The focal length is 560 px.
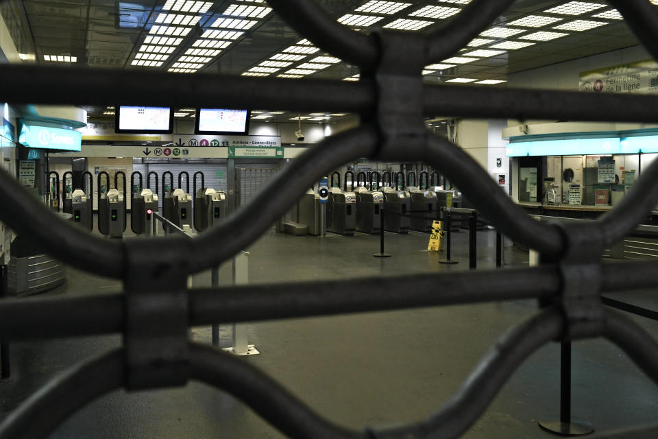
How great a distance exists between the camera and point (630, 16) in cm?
55

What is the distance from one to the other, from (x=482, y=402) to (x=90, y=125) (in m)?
25.2

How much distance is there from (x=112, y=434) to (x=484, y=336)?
336cm

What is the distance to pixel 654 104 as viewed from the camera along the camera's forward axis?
1.81ft

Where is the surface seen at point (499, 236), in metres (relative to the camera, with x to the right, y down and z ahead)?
(2.39, 0.24, 7.86)

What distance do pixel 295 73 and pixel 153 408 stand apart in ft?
42.2

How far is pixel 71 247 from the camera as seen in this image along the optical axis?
0.37 meters

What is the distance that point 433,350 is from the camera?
16.0 feet

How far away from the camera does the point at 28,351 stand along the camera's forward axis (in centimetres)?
480

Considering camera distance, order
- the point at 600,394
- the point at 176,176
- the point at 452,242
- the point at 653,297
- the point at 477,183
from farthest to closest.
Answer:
1. the point at 176,176
2. the point at 452,242
3. the point at 653,297
4. the point at 600,394
5. the point at 477,183

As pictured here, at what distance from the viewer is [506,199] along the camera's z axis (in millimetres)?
497

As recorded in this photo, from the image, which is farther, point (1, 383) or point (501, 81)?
point (501, 81)

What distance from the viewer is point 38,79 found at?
1.21 ft

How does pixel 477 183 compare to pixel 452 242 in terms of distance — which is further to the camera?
pixel 452 242

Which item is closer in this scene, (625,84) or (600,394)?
(600,394)

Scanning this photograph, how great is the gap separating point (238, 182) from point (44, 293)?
8.40 m

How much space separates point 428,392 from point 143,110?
10544 mm

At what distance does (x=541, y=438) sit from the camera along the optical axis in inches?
126

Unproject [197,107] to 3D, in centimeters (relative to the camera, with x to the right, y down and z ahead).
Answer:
(-9, -8, 40)

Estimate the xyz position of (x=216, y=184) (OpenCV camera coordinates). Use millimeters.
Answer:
(-4802, -1503, 23812)

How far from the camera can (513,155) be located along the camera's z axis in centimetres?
1386

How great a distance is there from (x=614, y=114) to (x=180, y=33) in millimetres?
11415

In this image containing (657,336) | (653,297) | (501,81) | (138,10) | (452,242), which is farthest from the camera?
(501,81)
